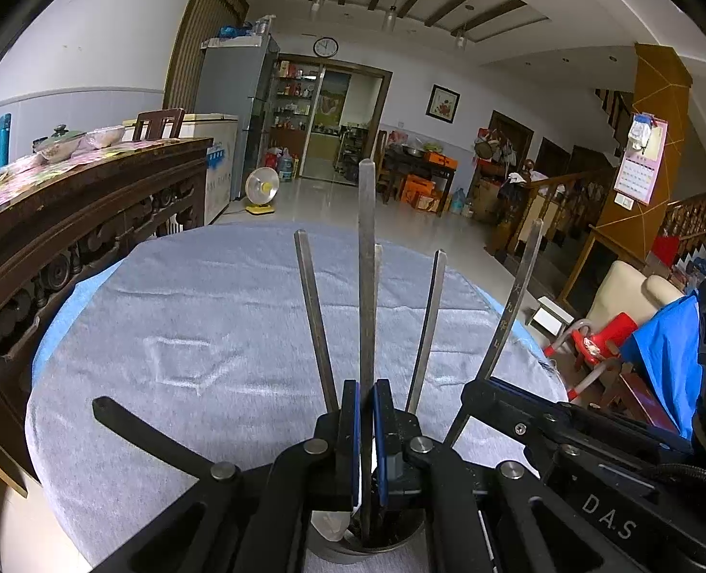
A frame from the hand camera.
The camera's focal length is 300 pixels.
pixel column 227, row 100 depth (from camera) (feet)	7.3
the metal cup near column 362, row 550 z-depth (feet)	0.4
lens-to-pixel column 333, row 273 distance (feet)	1.9
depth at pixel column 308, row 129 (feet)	13.4
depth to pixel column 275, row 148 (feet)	12.4
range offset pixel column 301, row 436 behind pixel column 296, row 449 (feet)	0.6
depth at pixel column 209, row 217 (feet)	6.9
